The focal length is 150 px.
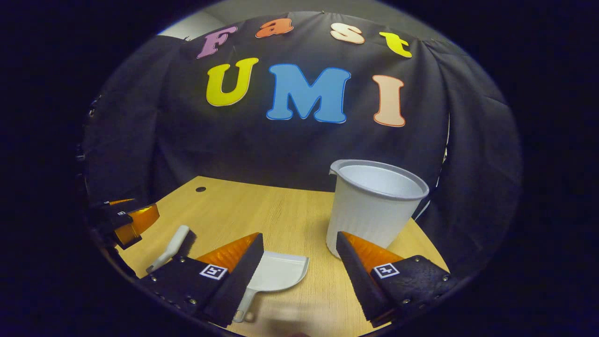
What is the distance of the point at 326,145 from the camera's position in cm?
55.6

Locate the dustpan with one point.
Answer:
[276,273]

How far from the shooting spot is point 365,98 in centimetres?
44.9

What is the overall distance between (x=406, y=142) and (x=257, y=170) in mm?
645

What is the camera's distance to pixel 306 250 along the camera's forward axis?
341 mm

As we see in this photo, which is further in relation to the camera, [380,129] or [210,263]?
[380,129]

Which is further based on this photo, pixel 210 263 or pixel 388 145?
pixel 388 145

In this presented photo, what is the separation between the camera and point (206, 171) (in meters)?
0.677

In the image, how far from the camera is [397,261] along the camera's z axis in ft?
0.235

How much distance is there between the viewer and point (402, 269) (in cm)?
6.3

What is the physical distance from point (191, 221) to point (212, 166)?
36.3 centimetres

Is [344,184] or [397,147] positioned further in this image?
[397,147]

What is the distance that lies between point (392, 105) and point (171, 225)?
2.958ft

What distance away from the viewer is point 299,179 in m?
0.637

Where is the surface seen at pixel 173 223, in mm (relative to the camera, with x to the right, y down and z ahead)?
(-386, 143, 353)

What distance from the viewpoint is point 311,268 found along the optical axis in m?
0.288

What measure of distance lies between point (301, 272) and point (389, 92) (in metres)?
0.712

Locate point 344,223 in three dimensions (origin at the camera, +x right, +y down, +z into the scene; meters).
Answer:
(0.090, 0.084, 0.270)
